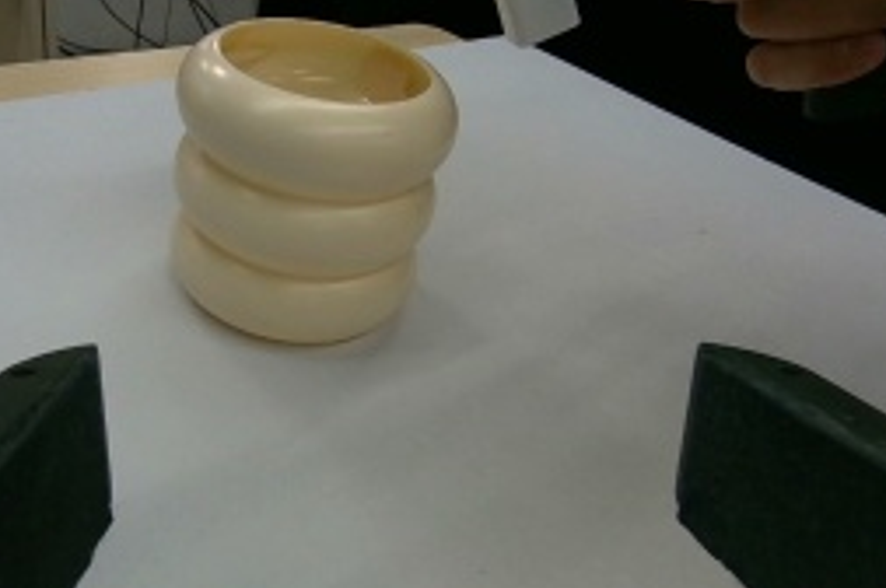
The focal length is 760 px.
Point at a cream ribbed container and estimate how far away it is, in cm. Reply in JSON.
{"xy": [316, 110], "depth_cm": 24.9}
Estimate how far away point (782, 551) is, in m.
0.083
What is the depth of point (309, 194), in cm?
25.7
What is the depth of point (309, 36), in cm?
31.0
